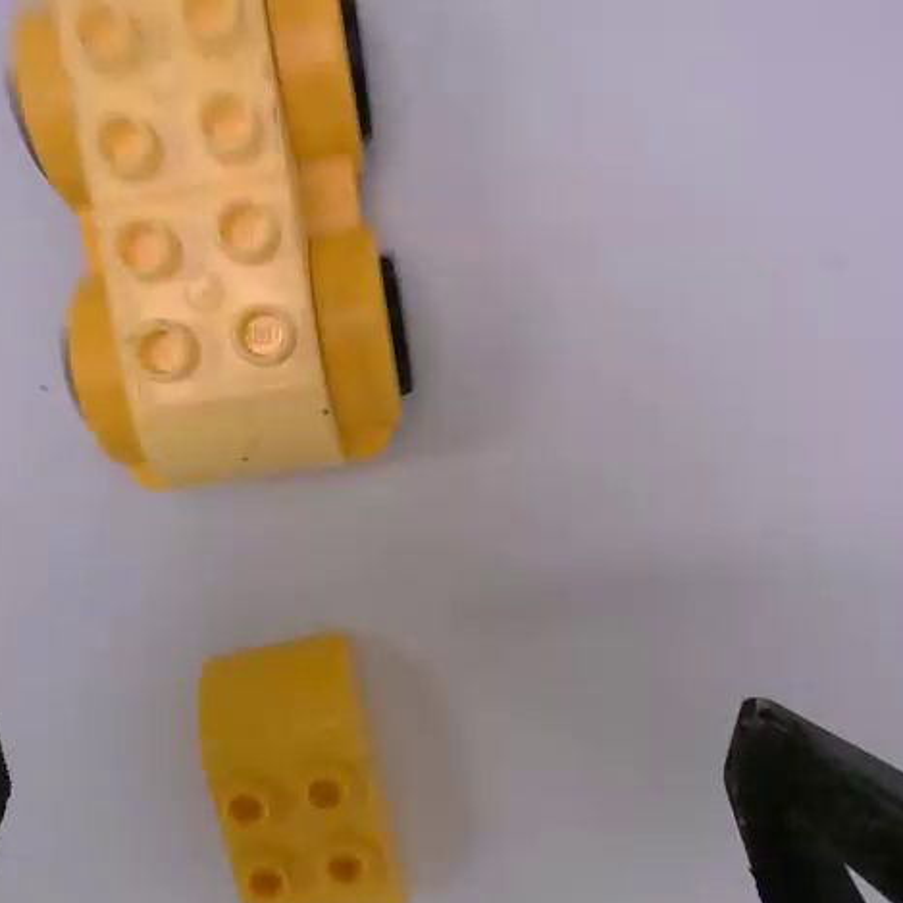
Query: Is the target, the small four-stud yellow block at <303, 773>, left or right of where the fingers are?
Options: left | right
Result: left
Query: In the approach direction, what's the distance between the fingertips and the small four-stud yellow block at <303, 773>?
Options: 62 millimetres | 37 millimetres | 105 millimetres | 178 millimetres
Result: 37 millimetres
